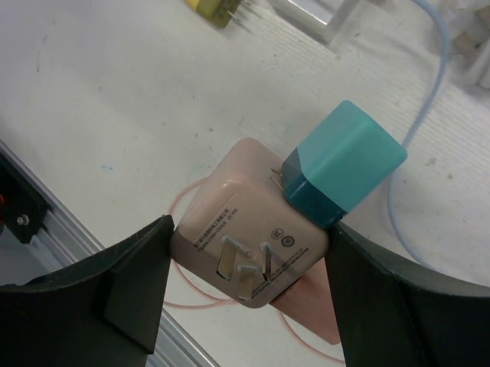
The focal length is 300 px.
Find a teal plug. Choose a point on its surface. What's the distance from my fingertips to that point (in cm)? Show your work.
Where the fingertips would meet: at (248, 224), depth ~ 14.9 cm
Teal plug: at (347, 156), depth ~ 11.6 cm
Ahead = object depth - fingertip depth = 11.6 - 14.9 = -3.3 cm
Right of the fingertips ~ 3.9 cm
Down from the fingertips ~ -3.0 cm
Straight-line distance = sqrt(ahead**2 + right**2 + down**2) = sqrt((-3.3)**2 + 3.9**2 + (-3.0)**2) = 5.9 cm
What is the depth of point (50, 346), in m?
0.06
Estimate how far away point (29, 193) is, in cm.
35.5
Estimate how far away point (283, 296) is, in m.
0.14
